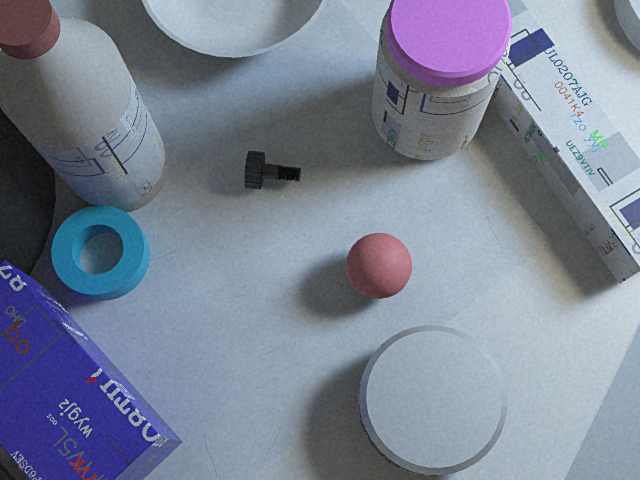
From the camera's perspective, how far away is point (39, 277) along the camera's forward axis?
1.785ft

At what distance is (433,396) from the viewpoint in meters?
0.49

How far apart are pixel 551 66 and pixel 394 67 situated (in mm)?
128

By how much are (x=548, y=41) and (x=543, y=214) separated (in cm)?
11.0

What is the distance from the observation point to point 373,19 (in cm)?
59.2

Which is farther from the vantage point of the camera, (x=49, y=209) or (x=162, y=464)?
(x=49, y=209)

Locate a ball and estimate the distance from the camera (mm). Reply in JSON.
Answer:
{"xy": [378, 265], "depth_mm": 503}

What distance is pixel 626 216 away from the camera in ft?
1.68

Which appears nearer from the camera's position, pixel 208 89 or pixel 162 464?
pixel 162 464

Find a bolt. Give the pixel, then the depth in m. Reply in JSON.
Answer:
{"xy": [266, 171], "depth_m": 0.544}

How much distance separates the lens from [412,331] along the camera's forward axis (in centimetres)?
49.9

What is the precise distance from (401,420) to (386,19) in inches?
8.85

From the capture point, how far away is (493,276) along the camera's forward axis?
541 mm

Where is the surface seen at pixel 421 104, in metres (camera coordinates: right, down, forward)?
(0.057, -0.076, 0.480)

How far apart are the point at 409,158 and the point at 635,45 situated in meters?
0.18

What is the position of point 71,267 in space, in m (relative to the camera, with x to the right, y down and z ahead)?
(-0.153, 0.017, 0.526)

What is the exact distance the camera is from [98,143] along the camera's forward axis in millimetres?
451

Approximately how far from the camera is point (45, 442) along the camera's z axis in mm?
446
